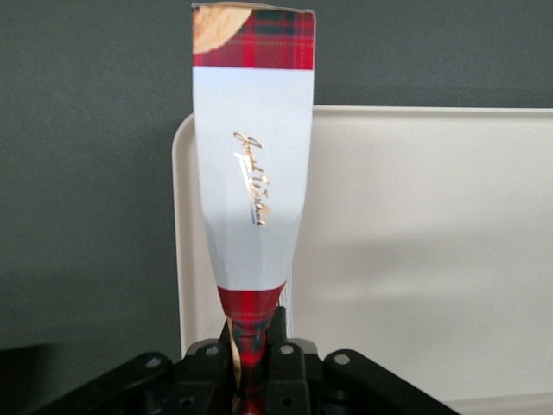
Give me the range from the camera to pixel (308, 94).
4.2 in
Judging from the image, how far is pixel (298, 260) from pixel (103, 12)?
9.2 in
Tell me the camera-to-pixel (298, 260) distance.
10.8 in
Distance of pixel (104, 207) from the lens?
9.9 in
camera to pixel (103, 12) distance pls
9.3 in
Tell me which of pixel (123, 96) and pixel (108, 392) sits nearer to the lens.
pixel (108, 392)
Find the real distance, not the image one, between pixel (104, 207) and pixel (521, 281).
14.3 in
